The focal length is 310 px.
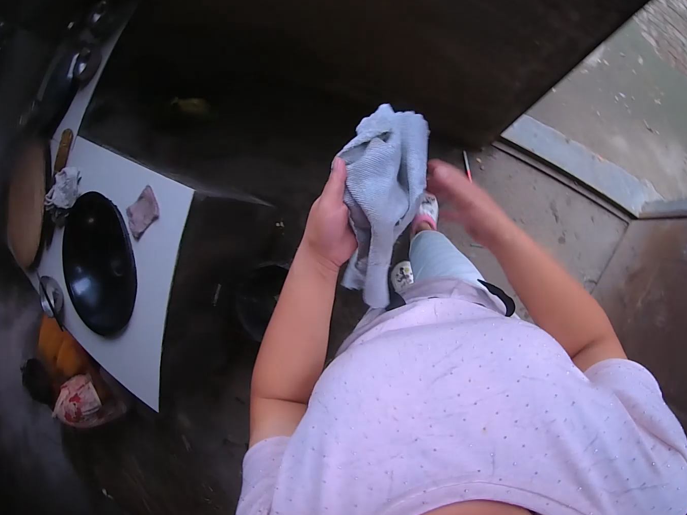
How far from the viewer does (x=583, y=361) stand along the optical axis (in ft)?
0.84

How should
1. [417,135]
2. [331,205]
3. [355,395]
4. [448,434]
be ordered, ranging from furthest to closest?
[417,135]
[331,205]
[355,395]
[448,434]

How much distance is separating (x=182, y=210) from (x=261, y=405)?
1.713 ft

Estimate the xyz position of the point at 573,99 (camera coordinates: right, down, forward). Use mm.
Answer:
(1147, -805, 1112)

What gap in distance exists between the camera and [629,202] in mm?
1065

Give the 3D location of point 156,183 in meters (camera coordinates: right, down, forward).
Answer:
(-0.492, -0.178, 0.690)

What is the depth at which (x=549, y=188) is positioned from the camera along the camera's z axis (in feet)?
3.85

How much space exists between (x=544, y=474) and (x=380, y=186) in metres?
0.30

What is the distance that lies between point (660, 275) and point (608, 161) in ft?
2.36

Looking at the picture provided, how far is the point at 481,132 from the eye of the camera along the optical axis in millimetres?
1037

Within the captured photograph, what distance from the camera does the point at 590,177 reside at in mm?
1108

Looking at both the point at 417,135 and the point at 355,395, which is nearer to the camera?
the point at 355,395

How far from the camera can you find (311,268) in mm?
342

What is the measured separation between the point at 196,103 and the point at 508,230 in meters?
1.43

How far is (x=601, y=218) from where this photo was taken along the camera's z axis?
1.11 m

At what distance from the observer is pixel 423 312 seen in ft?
1.17

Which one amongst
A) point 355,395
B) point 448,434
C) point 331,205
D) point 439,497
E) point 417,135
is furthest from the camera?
point 417,135

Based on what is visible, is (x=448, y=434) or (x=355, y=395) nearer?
(x=448, y=434)

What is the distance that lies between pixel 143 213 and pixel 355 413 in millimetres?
744

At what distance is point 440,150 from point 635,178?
1158 millimetres

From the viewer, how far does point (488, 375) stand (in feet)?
0.69

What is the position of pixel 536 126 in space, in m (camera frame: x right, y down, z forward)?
(0.883, -0.611, 1.156)

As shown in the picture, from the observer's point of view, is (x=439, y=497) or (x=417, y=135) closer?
(x=439, y=497)
